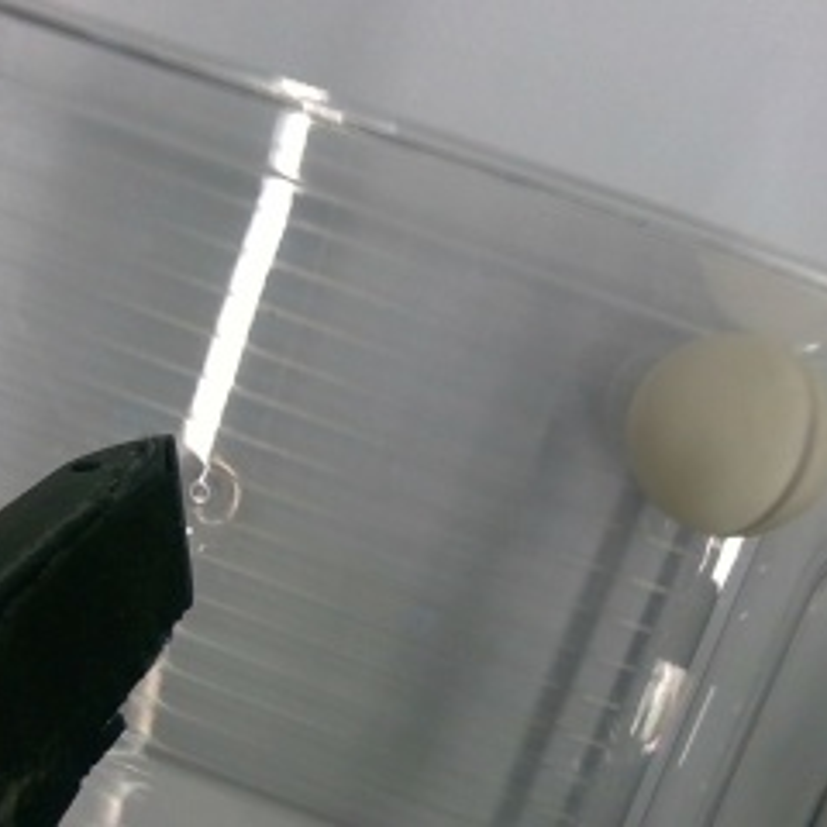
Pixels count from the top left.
- the ball near (x=728, y=429) measured width (centimetres): 3.8
